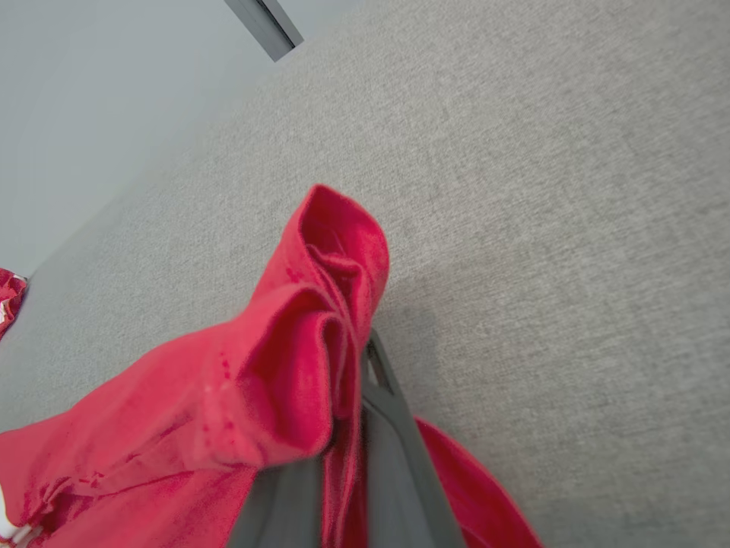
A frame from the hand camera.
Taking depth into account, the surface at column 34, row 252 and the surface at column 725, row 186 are 1.25 m apart.
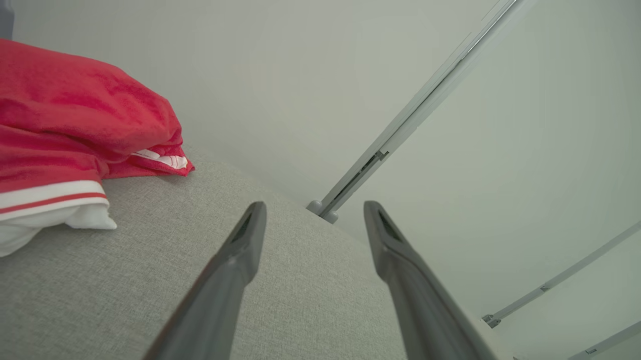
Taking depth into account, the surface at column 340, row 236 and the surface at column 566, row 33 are 0.76 m apart.
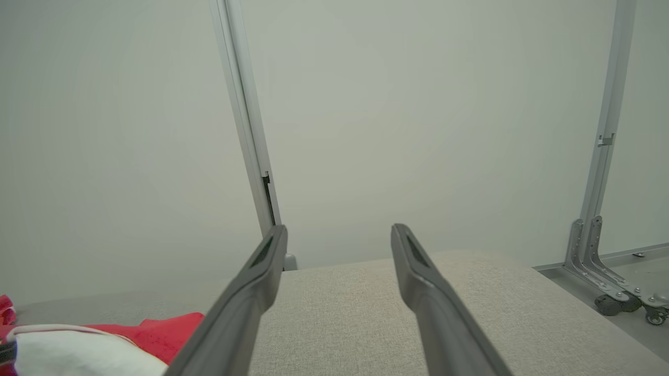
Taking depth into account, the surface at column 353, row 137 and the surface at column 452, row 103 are 0.27 m apart.
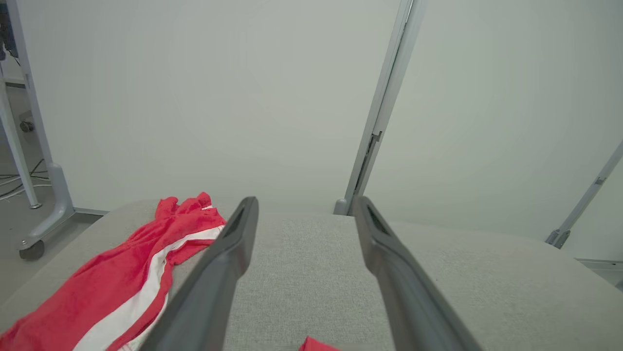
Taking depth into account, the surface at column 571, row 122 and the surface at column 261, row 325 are 1.14 m apart.
